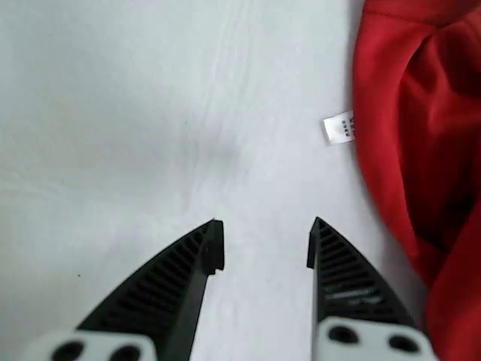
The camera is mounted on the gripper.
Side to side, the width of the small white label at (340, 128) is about 1.6 cm.
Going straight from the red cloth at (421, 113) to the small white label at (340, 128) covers 4.2 cm.
